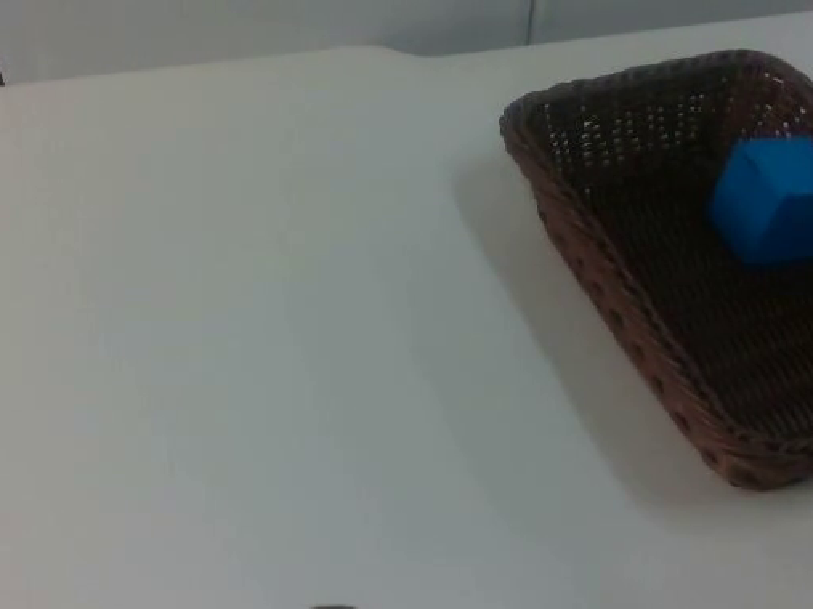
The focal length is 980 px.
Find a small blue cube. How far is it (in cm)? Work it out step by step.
Pixel: (783, 199)
Endpoints: (745, 261), (812, 141)
Size in pixels = sqrt((812 - 745)**2 + (261 - 141)**2) = 137 px
Real size ~ 7.6 cm
Depth = focal length * real size / size in pixels = 980 * 7.6 / 137 = 54.4 cm
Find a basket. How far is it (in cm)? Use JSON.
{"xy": [768, 364], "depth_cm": 52.4}
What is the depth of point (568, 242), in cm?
54.6
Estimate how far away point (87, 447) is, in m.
0.495
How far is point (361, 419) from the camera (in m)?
0.509
